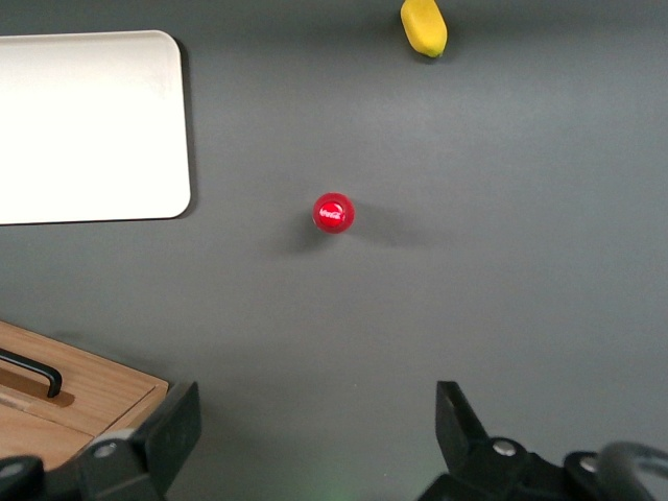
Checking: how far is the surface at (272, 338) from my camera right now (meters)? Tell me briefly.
Around 0.620 meters.
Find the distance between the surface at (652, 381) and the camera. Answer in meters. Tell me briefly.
I'd estimate 0.619 meters.
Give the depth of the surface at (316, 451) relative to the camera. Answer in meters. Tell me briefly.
Somewhere near 0.635 meters.
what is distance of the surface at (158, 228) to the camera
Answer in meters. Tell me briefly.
About 0.600 meters.
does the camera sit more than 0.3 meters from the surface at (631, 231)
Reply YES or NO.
YES
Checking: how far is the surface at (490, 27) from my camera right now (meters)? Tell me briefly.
That's 0.569 meters.
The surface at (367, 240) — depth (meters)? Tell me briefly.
The camera is 0.603 meters from the surface at (367, 240).
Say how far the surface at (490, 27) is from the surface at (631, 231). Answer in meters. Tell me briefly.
I get 0.365 meters.
